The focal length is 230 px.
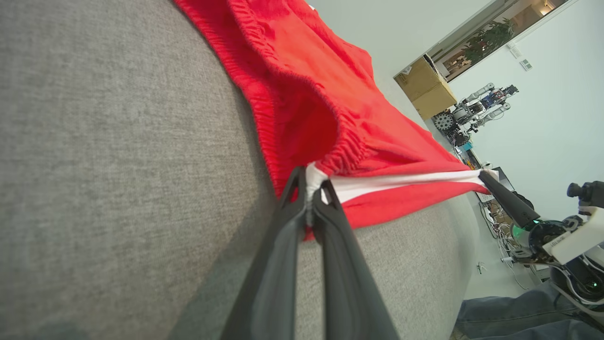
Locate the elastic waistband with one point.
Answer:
(349, 146)

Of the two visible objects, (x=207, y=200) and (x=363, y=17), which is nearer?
(x=207, y=200)

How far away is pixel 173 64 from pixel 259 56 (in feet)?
0.172

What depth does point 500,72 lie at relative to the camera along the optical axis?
8.849 ft

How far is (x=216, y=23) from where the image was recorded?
12.7 centimetres

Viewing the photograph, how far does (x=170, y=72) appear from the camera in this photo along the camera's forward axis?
3.73 inches

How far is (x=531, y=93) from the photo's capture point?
8.128ft

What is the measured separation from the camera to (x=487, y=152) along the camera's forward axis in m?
2.673

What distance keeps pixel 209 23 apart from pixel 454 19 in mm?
1155

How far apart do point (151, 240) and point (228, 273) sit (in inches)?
1.06

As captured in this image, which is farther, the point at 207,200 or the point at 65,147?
the point at 207,200

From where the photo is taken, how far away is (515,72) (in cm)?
259.7

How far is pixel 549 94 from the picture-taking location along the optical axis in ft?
7.790

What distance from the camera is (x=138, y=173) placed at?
7.1cm

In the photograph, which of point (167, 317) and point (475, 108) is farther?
point (475, 108)

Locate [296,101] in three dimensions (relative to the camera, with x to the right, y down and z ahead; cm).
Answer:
(-0.3, -3.6, 13.3)

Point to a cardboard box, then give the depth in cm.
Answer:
(424, 87), 110.9 cm

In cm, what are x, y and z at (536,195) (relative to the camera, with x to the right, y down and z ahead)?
(251.9, 34.0, 234.1)

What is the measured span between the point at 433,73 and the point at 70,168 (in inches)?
51.45
